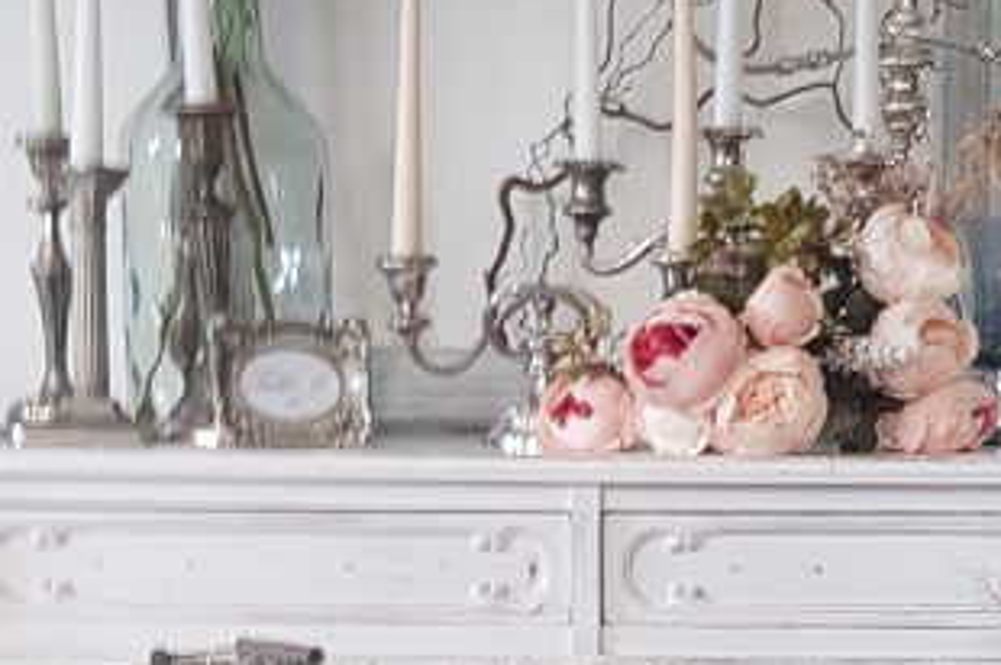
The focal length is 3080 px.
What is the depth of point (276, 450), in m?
1.998
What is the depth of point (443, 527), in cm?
195.7
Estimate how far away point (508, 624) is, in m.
1.961
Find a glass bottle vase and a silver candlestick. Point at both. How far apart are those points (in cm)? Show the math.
Glass bottle vase: at (256, 204), depth: about 216.0 cm
Silver candlestick: at (205, 276), depth: about 208.3 cm
Difference across the image: about 6.1 cm
Depth difference = 216.0 - 208.3 = 7.7 cm
Total distance = sqrt(difference across the image^2 + depth difference^2) = sqrt(6.1^2 + 7.7^2) = 9.8 cm
